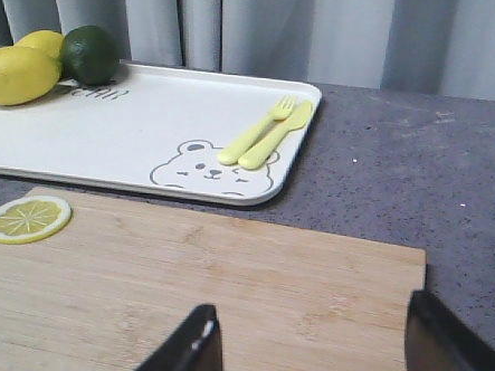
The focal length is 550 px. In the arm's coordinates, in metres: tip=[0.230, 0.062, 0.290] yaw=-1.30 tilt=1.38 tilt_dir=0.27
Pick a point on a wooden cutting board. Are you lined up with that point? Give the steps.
Wooden cutting board: pixel (58, 315)
Spot straight below the gripper: below the picture
Gap right in the picture ≈ -0.160 m
Gap up in the picture ≈ 0.170 m
Picture right, in the arm's axes = (cos(yaw), sin(yaw)) = (cos(-1.30), sin(-1.30)) = (0.267, -0.964)
Picture up, in the arm's axes = (-sin(yaw), cos(yaw)) = (0.964, 0.267)
Move = gap right × picture right + gap up × picture up = -0.160 × (0.267, -0.964) + 0.170 × (0.964, 0.267) = (0.121, 0.200) m
Target = tip + move = (0.230, 0.062) + (0.121, 0.200) = (0.351, 0.262) m
Distance to move = √(0.121² + 0.200²) = 0.234 m
Lined up (within 0.02 m)? 0.234 ≥ 0.02, so no
